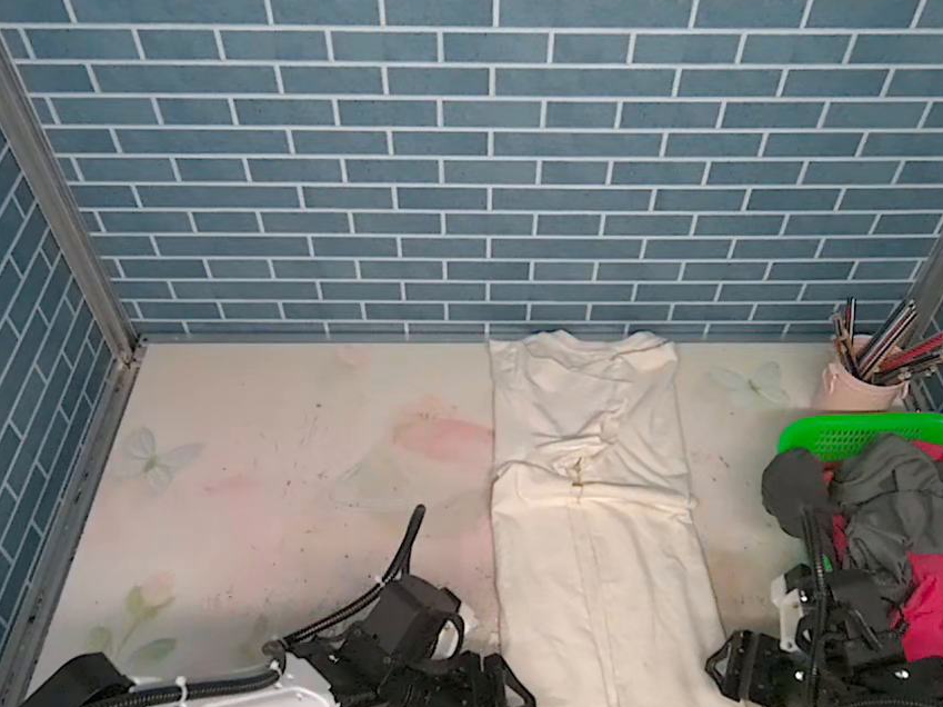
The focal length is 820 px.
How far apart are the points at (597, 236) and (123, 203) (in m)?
0.638
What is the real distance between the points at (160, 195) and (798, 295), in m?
0.914
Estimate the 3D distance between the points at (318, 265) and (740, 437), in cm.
64.5
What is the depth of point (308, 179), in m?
1.060
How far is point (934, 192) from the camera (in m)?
1.077
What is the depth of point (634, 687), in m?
0.896
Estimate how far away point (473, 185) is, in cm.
106.1
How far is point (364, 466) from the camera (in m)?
1.093
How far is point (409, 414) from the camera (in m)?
1.149
